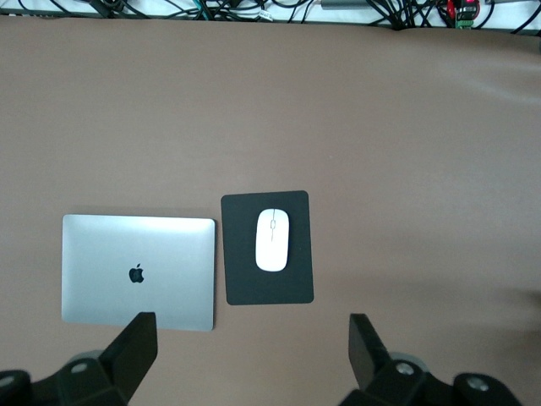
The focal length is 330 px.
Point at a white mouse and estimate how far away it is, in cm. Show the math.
Pixel: (273, 222)
Opposite edges: (270, 271), (273, 209)
Size in pixels = sqrt((273 - 270)^2 + (271 - 209)^2) = 62 px
Real size ≈ 11.2 cm
Depth = focal length * real size / size in pixels = 330 * 11.2 / 62 = 59.6 cm
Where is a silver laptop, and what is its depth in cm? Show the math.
Pixel: (128, 266)
Opposite edges: (62, 270), (214, 274)
Size in pixels = sqrt((214 - 62)^2 + (274 - 270)^2) = 152 px
Real size ≈ 30.5 cm
Depth = focal length * real size / size in pixels = 330 * 30.5 / 152 = 66.2 cm
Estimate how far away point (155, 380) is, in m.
0.629
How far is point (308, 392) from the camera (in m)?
0.607
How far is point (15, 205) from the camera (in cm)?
64.9
